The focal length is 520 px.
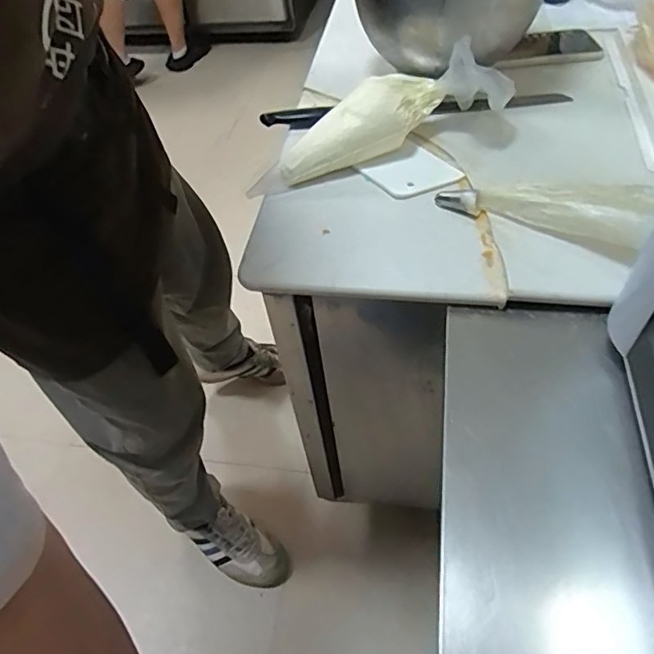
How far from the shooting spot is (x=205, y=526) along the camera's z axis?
1.064 m

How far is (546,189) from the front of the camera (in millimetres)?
456

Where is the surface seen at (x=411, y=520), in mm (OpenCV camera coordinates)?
(175, 399, 1081)

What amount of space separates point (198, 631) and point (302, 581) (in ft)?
0.705

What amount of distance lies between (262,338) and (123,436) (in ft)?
1.843

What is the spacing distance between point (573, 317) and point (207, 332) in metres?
0.824

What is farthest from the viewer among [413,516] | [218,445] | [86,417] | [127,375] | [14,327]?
[218,445]

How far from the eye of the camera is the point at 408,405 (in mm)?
691

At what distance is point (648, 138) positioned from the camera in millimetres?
540

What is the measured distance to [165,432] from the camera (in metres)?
0.748

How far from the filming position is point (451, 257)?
1.532 feet

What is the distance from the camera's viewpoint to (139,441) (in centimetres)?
75.6

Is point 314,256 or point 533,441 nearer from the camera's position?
point 533,441

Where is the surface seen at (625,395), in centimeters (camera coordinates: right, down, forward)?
(22.2, 5.1, 38.4)

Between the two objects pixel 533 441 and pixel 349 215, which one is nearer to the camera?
pixel 533 441

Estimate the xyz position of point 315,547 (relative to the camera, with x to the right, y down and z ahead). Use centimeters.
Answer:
(-2.4, 46.8, 111.8)

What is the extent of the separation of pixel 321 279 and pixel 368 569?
31.61 inches

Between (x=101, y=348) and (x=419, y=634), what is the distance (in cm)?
77.7

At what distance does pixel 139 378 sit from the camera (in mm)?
662

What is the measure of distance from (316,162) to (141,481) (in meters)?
0.594

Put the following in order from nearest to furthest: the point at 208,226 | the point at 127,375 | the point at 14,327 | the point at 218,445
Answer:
the point at 14,327 → the point at 127,375 → the point at 208,226 → the point at 218,445

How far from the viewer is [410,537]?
3.502 feet

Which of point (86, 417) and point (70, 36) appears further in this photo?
point (86, 417)
